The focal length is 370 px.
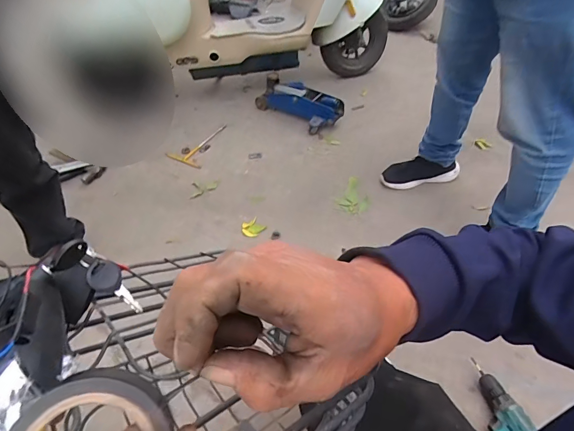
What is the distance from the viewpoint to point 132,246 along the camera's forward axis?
3.703ft

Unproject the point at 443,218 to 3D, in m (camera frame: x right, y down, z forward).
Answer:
(0.528, 0.010, 1.250)

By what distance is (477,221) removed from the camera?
1256mm

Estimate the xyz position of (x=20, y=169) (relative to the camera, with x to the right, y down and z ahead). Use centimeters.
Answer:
(-58.5, -10.2, 81.1)

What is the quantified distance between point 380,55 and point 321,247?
1.25 meters

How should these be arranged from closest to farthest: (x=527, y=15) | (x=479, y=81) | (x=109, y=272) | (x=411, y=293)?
(x=411, y=293), (x=109, y=272), (x=527, y=15), (x=479, y=81)

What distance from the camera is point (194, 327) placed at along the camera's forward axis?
0.435 ft

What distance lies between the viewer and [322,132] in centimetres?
149.9

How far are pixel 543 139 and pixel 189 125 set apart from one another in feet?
4.05

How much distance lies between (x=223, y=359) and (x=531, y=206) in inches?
38.85

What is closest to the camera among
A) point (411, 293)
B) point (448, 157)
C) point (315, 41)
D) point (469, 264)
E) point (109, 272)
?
point (411, 293)

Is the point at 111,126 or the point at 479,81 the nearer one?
the point at 479,81

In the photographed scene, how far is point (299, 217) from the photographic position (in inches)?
48.07

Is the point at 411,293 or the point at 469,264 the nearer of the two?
the point at 411,293

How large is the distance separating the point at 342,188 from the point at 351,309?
116.8 centimetres

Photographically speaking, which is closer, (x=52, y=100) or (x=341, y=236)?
(x=341, y=236)

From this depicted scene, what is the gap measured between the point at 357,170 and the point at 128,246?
85.6cm

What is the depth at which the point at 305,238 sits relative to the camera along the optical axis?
3.867 ft

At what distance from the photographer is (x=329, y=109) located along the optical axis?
146.9cm

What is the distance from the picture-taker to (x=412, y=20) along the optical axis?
7.418 ft

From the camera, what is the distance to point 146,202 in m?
1.29

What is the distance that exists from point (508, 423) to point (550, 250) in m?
0.64

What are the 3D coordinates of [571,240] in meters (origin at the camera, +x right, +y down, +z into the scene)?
(0.236, 0.021, 0.307)
